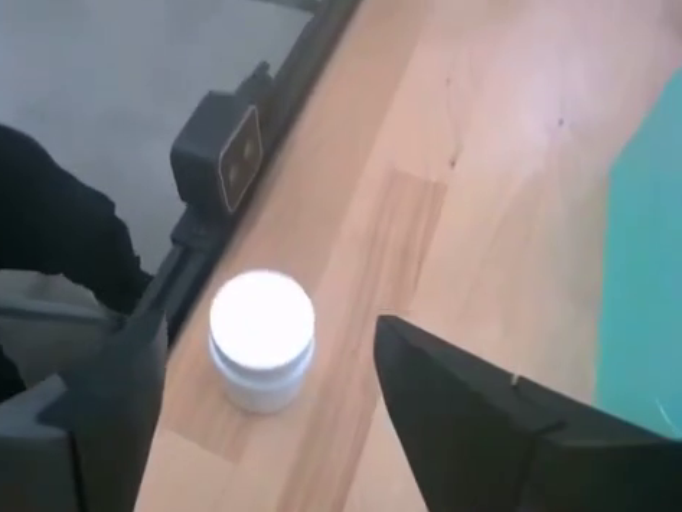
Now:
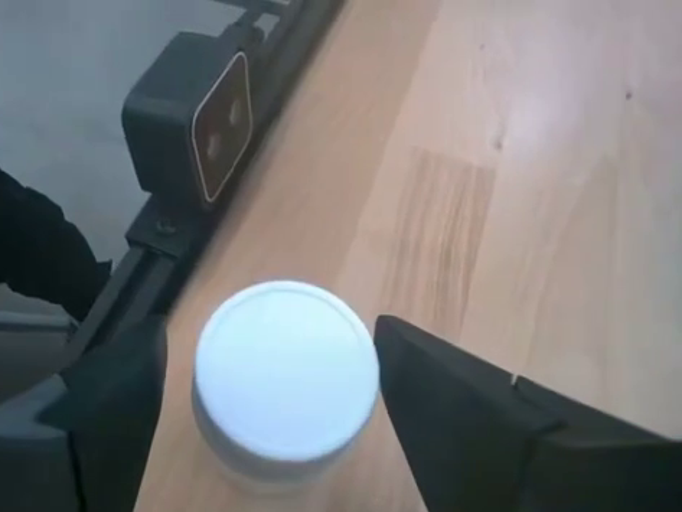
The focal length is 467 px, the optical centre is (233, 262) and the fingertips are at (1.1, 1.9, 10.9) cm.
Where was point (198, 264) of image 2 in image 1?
[222, 256]
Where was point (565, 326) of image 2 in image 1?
[488, 300]
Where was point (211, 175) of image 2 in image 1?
[232, 193]
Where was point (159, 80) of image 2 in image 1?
[196, 130]
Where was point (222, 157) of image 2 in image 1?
[240, 181]
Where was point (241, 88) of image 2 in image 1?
[253, 132]
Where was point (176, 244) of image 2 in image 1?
[207, 243]
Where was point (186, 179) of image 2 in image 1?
[214, 197]
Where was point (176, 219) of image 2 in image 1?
[207, 225]
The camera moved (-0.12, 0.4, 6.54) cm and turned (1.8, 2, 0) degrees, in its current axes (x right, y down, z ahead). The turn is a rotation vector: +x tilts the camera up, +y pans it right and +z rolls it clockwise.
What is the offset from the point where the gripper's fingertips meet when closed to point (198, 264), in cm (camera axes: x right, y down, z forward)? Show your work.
In image 1: (222, 256)
Lens distortion: small
With the camera's turn undone = (222, 256) rotated by (-1.8, -2, 0) degrees = (206, 271)
Parallax in x = 206 - 198 = 8 px, too small to triangulate
Depth ≈ 17.8 cm
Right of the camera = (x - centre x) × depth / focal length = (198 - 233) × 17.8 / 467 = -1.3 cm
Down from the camera = (y - centre y) × depth / focal length = (264 - 262) × 17.8 / 467 = 0.1 cm
Offset = (right, down, depth) - fingertips = (-1.3, 0.1, 17.8) - (1.1, 1.9, 10.9) = (-2.4, -1.8, 6.9) cm
Would closing now pinch that exact spot? no
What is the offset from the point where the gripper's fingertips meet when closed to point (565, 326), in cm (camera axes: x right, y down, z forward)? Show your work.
In image 1: (488, 300)
Lens distortion: small
With the camera's turn undone = (488, 300) rotated by (-1.8, -2, 0) degrees = (468, 314)
Parallax in x = 468 - 565 = -97 px
Pixels from centre = 468 - 233 = 235 px
Depth = (focal length × move right - pixels from centre × move ahead) / parallax = (467 × (-0.12) - 235 × 6.54) / (-97) = (-56.04 - 1536.9) / (-97) = -1592.94 / (-97) = 16.4 cm
Right of the camera ≈ 11.8 cm
Down from the camera ≈ 2.3 cm
Offset = (right, down, depth) - fingertips = (11.8, 2.3, 16.4) - (1.1, 1.9, 10.9) = (10.7, 0.4, 5.5) cm
Would closing now pinch that exact spot? no
